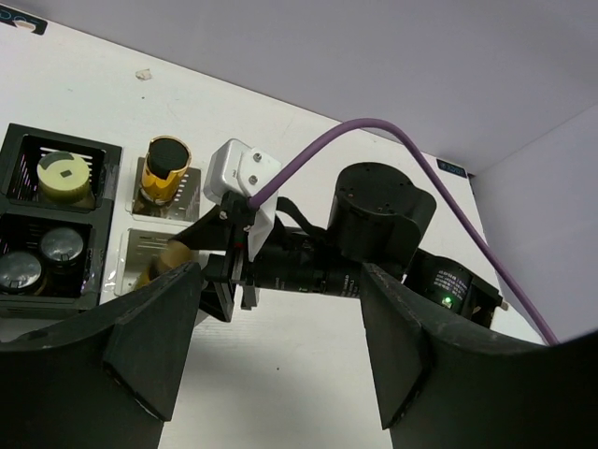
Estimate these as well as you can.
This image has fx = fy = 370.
From this vantage point, how far off is the point at x=224, y=137? A rough figure will do. -> 657 millimetres
What is the direct line distance between the point at x=499, y=133 and the point at x=263, y=195? A rough figure will do. -> 852 millimetres
What's the depth to the point at x=227, y=364? A rough figure will do. -> 498 millimetres
what is distance between the point at x=227, y=364 and the point at x=228, y=91
A rough figure will do. -> 497 millimetres
